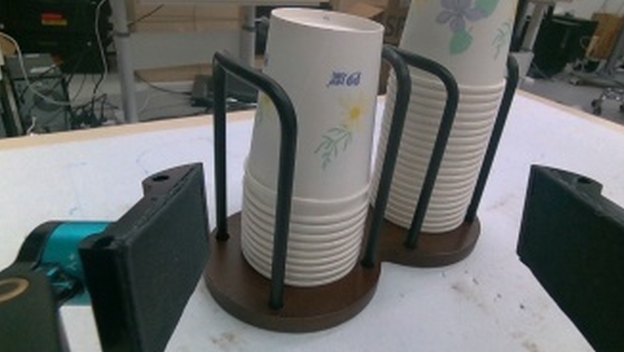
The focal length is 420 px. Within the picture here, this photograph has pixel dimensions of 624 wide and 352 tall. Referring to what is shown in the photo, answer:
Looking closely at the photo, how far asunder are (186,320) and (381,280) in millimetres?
116

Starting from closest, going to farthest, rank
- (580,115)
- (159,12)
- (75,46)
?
1. (580,115)
2. (159,12)
3. (75,46)

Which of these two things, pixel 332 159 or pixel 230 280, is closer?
pixel 332 159

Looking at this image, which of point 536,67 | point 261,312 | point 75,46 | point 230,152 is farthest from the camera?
point 536,67

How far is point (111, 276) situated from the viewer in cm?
6.7

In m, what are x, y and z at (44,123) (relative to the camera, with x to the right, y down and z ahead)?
(-0.917, -0.181, 1.459)

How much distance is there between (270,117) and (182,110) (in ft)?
6.96

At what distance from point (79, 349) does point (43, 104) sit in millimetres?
1505

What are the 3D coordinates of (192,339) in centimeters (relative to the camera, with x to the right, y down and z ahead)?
(-5.9, 8.1, 20.6)

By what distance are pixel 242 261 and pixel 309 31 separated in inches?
5.34

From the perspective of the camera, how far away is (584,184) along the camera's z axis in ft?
0.29

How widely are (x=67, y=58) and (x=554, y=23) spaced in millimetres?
3598

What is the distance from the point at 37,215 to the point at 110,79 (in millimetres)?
2421

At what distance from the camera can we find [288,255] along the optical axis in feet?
0.72

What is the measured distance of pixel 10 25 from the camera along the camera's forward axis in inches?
89.00

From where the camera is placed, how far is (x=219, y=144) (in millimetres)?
223

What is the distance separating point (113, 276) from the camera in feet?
0.22

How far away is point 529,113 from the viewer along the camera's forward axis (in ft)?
1.97

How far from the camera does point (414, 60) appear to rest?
0.23 meters

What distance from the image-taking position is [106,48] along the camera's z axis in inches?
93.84

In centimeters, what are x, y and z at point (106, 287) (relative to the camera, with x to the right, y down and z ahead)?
(-3.3, 1.8, 6.8)

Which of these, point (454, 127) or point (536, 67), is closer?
point (454, 127)

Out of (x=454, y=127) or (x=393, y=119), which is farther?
(x=454, y=127)
